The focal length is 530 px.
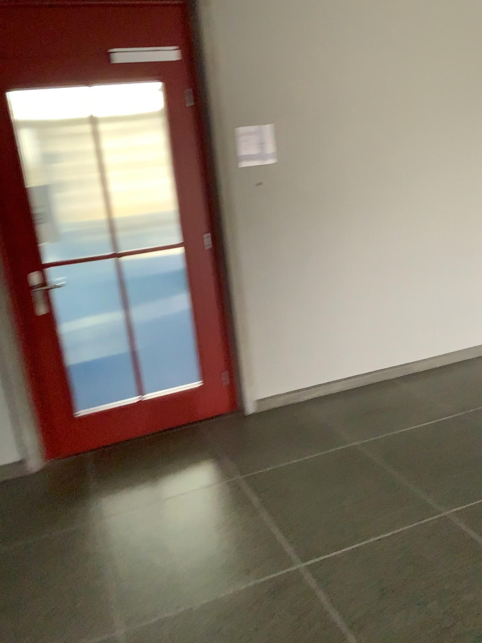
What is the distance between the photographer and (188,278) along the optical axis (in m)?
3.14

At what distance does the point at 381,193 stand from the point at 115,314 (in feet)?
6.01

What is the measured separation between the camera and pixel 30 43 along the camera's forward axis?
262 cm

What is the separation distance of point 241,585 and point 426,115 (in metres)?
2.94

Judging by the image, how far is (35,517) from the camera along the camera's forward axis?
2.51 meters

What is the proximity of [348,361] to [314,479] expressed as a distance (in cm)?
118

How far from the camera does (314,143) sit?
3.19 meters

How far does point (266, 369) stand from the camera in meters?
3.38

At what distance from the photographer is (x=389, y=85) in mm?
3283

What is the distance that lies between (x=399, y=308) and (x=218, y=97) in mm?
1807

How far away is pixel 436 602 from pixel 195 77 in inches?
105

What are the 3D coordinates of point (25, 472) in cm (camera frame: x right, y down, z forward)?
(-118, 87, 294)

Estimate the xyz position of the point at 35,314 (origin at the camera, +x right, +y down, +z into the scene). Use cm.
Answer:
(-109, 0, 285)

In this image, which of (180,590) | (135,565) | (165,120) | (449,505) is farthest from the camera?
(165,120)

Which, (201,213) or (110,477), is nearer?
(110,477)

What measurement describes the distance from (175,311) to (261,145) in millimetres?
1077

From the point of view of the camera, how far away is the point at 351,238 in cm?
341

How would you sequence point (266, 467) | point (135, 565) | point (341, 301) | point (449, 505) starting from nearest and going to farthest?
point (135, 565) → point (449, 505) → point (266, 467) → point (341, 301)

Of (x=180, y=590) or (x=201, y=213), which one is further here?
(x=201, y=213)

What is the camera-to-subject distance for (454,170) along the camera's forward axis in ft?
11.6

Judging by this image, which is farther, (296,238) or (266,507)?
(296,238)

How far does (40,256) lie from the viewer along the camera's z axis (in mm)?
2820

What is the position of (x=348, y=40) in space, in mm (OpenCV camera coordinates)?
(634, -1593, 3104)
